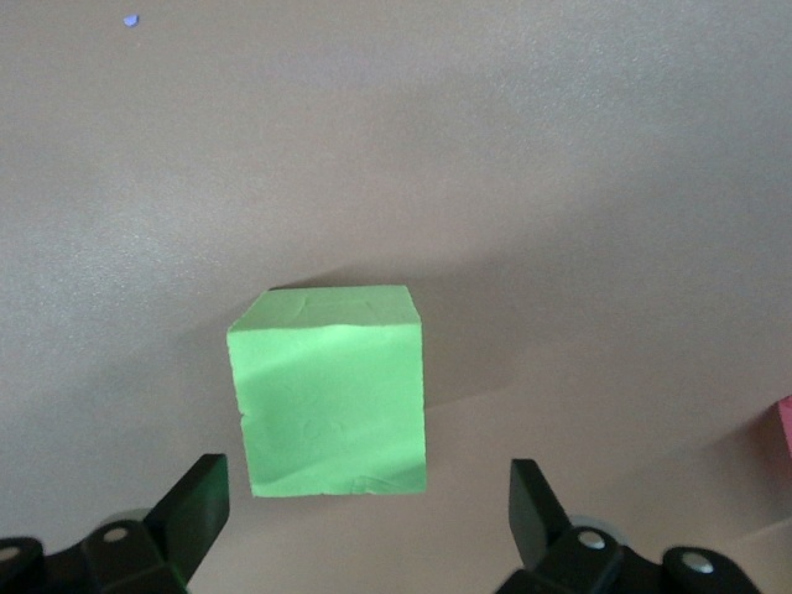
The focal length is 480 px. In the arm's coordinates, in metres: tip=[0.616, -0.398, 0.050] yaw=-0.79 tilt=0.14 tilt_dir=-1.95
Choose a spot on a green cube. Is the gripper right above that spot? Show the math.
Green cube: at (328, 364)
Where the gripper would land: (369, 483)
Gap right in the picture ≈ -0.011 m
Gap up in the picture ≈ 0.044 m
Picture right, in the arm's axes = (cos(yaw), sin(yaw)) = (cos(-0.79), sin(-0.79)) = (0.704, -0.710)
Picture up, in the arm's axes = (-sin(yaw), cos(yaw)) = (0.710, 0.704)
Move = gap right * picture right + gap up * picture up = -0.011 * (0.704, -0.710) + 0.044 * (0.710, 0.704) = (0.023, 0.039) m
Target = tip + move = (0.616, -0.398) + (0.023, 0.039) = (0.639, -0.359) m
Length of the move = sqrt(0.023^2 + 0.039^2) = 0.045 m
Lined up (within 0.02 m)? 0.045 >= 0.02, so no
